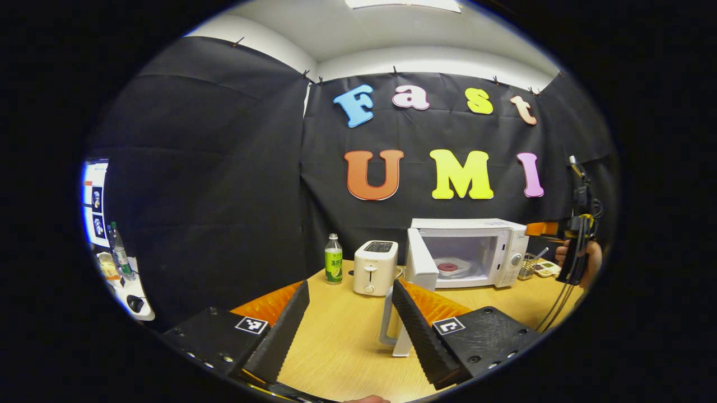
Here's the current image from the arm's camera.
Prompt: So how far is the surface at column 374, row 228 from the surface at column 385, row 135 (centimeters)? No need to be exact.
Response: About 57 cm

Prompt: In three-dimensional space, how far apart are the surface at column 254, row 111 and the surface at column 244, row 127 (centimeters)? No need to be exact.
Response: About 13 cm

Prompt: Any idea how far the surface at column 203, row 216 is from the surface at column 238, row 220 (centimeters)? No need to be exact.
Response: About 17 cm

Prompt: I'd like to know which is nearer the camera: the surface at column 254, row 111 or the surface at column 203, row 216.
Response: The surface at column 203, row 216

